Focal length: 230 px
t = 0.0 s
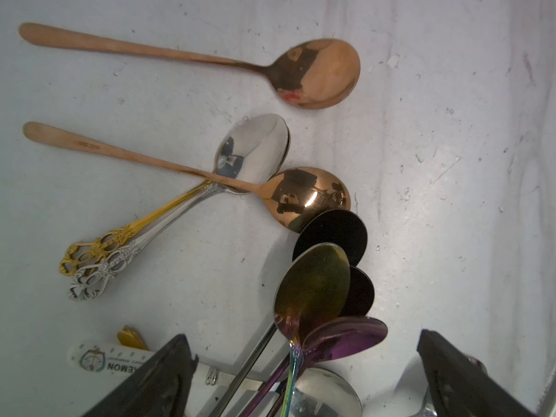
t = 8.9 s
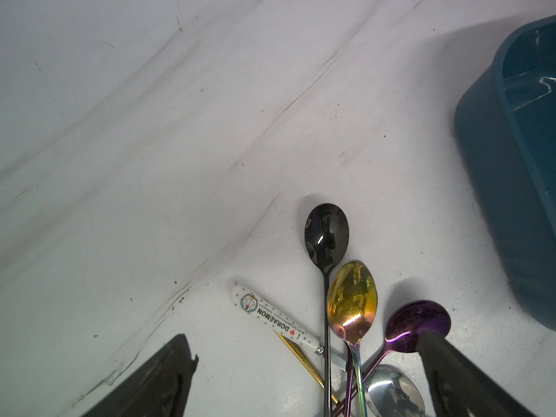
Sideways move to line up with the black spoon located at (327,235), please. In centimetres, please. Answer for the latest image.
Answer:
2 to the right
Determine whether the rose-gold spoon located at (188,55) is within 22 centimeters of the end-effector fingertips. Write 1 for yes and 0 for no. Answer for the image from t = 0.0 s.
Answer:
1
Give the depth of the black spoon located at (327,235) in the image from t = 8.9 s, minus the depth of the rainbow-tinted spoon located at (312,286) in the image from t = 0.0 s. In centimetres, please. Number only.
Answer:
6
